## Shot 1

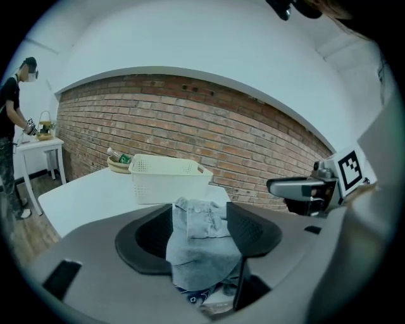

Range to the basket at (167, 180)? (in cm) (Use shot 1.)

about 34.2 cm

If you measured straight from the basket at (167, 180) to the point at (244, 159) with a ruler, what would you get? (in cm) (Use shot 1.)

about 54.7 cm

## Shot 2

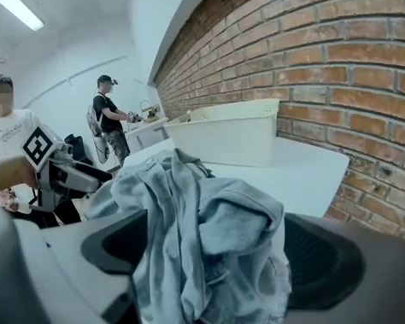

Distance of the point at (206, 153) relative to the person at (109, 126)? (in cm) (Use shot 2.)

about 161.9 cm

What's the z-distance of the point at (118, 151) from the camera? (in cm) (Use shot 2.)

about 161.5 cm

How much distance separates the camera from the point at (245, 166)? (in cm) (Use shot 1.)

about 66.5 cm

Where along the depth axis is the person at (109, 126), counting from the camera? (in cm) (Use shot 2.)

about 141.9 cm

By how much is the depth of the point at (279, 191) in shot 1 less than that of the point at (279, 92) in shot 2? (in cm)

22.8 cm

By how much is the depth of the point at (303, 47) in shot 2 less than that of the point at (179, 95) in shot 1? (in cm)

35.1 cm

